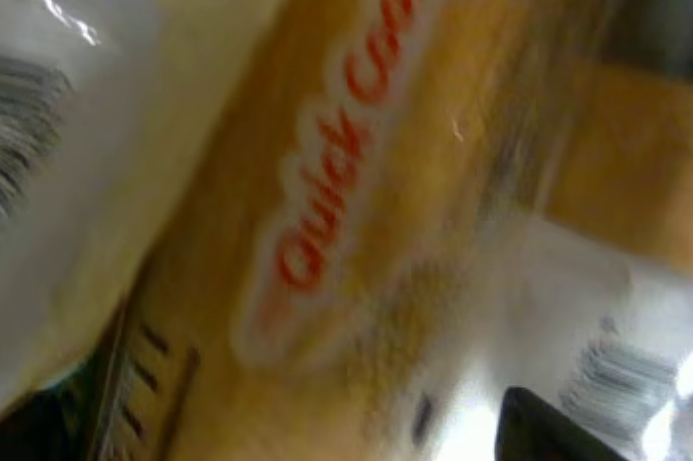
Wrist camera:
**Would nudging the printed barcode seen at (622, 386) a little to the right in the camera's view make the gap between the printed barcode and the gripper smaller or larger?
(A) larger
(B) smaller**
(A)

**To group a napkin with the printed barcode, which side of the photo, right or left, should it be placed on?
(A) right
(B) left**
(A)

